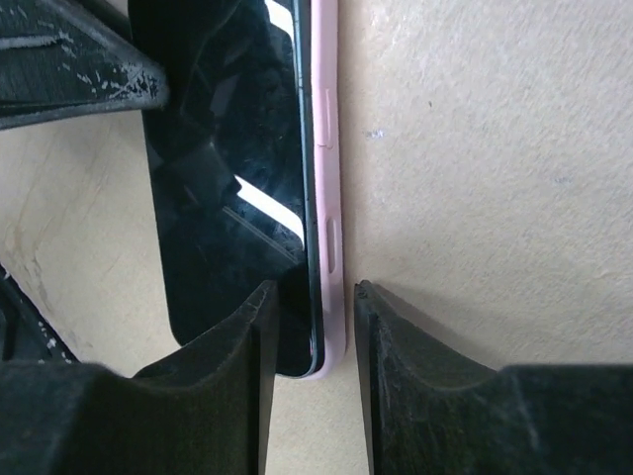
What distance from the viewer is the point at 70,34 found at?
135 millimetres

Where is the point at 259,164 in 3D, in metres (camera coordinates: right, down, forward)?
(-0.019, -0.025, 0.148)

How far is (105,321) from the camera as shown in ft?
0.84

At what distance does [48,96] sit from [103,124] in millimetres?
73

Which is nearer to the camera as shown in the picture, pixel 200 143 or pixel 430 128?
pixel 430 128

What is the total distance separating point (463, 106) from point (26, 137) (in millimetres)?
255

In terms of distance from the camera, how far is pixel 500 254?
124mm

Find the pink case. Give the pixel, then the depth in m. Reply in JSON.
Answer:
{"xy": [326, 148], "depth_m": 0.138}

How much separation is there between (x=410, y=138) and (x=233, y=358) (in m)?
0.09

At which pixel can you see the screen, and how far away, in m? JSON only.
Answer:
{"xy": [221, 198], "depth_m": 0.161}

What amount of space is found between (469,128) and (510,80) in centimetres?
1.6

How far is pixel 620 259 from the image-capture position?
0.11 meters

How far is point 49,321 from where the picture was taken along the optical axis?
11.69 inches

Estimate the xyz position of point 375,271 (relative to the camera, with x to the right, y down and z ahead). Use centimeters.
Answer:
(2.0, 1.2, 14.8)

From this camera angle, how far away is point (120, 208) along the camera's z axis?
8.71 inches

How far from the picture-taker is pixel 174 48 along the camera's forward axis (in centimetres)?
15.6

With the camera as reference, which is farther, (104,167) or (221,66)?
(104,167)

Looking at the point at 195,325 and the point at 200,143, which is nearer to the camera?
the point at 200,143

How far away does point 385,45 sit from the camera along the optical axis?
0.13 meters
